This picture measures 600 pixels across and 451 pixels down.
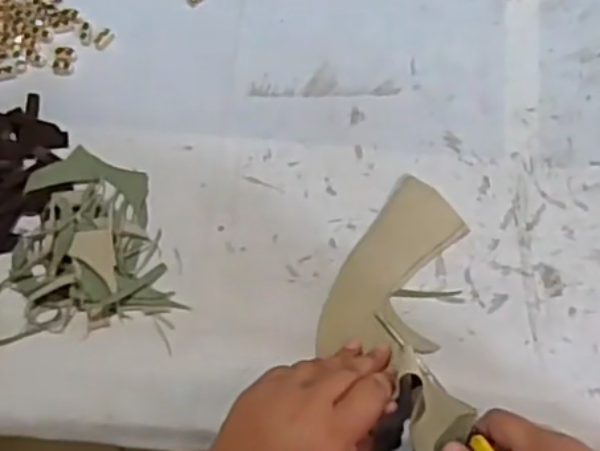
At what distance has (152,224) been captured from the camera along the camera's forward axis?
57.9cm

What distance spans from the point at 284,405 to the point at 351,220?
0.166 m

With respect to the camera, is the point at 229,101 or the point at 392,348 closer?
the point at 392,348

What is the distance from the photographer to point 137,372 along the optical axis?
559 millimetres

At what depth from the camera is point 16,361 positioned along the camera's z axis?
1.841 feet

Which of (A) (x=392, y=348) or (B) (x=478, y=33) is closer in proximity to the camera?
(A) (x=392, y=348)

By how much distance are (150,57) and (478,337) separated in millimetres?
340

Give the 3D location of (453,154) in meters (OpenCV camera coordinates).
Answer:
(0.123, -0.056, 0.580)

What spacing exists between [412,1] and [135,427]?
388mm

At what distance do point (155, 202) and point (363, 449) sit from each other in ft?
0.784

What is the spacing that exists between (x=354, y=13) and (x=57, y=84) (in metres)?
0.246

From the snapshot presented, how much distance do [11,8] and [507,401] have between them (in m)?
0.495

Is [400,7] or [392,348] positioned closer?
[392,348]

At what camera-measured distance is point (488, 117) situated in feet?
1.914

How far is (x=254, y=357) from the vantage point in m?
0.561

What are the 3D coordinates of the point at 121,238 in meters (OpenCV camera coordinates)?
(-0.131, 0.007, 0.573)

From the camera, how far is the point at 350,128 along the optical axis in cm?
58.7

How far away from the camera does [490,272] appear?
22.06 inches

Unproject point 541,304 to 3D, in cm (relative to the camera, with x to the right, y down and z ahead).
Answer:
(18.1, 5.8, 55.4)

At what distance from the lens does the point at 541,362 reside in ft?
1.788

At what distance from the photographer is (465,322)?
554 millimetres
